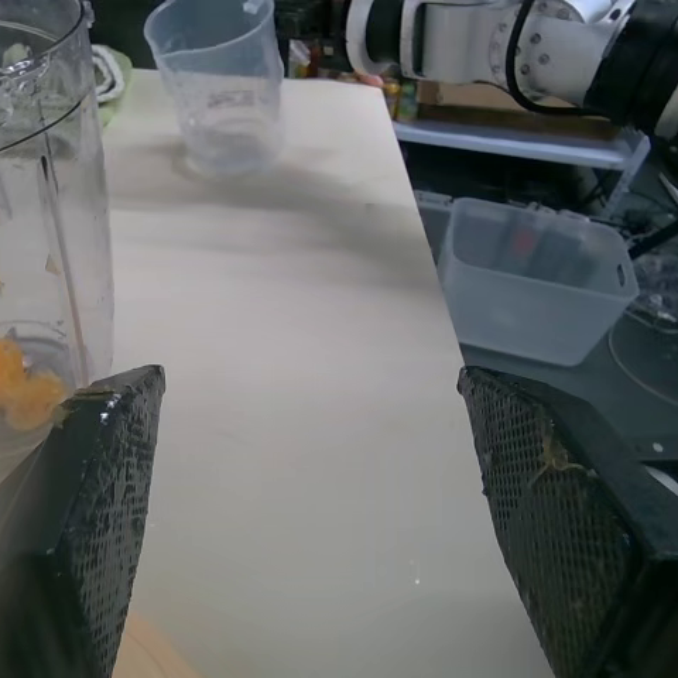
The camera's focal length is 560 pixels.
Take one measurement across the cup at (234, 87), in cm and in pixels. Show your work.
Real size ≈ 8.7 cm
Edges: (165, 87), (280, 87)
Size in the image = 280 - 165 = 115 px
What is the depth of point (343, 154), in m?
0.497
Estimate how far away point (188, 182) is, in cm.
44.7
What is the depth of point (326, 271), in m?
0.373
